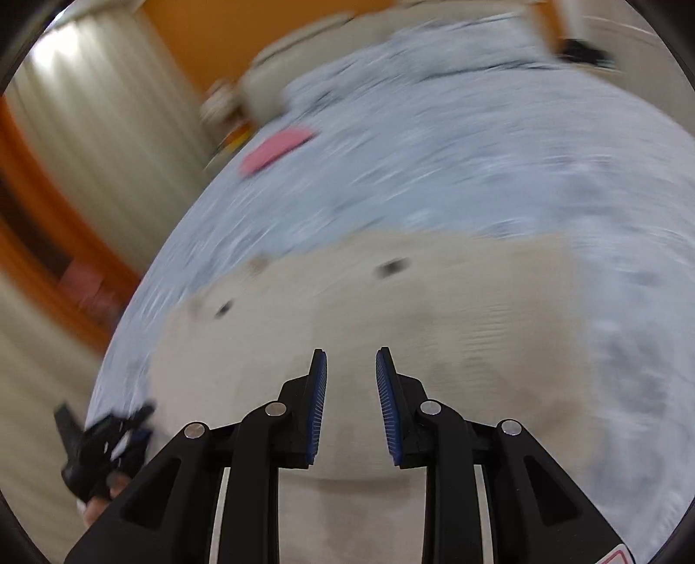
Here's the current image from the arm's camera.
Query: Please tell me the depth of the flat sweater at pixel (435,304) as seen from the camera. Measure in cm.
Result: 22.8 centimeters
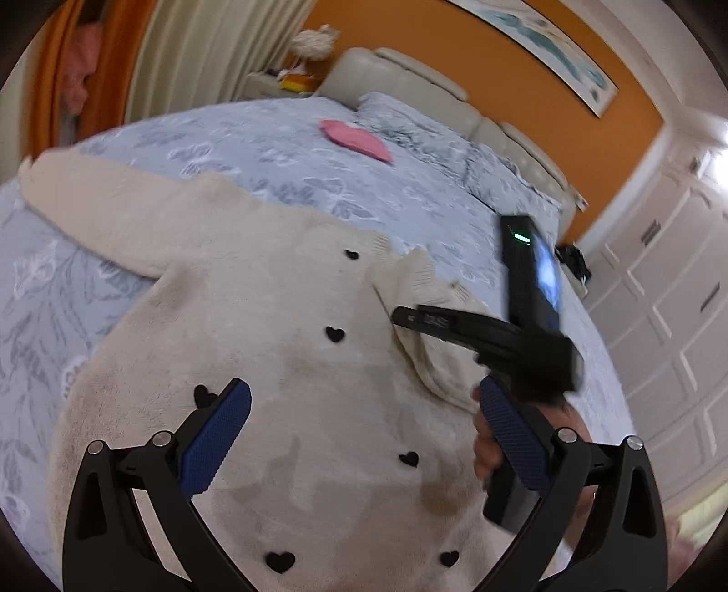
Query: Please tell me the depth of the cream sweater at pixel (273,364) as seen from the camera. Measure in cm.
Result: 20.8 centimeters
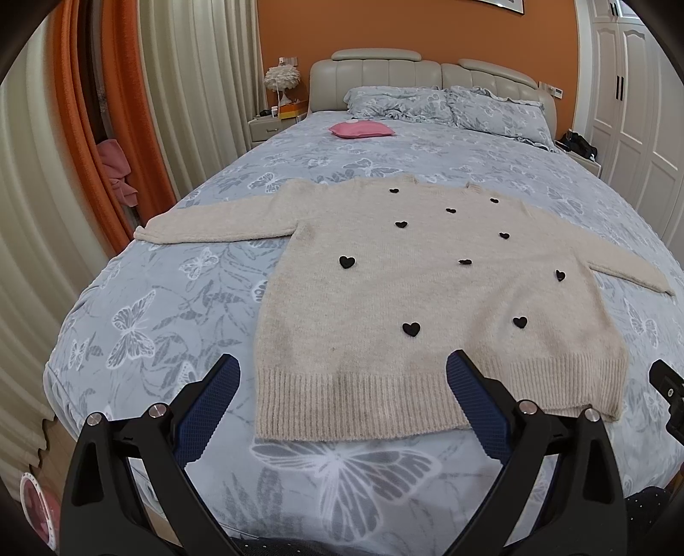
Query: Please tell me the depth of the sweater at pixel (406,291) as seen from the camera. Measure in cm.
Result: 31.0 centimeters
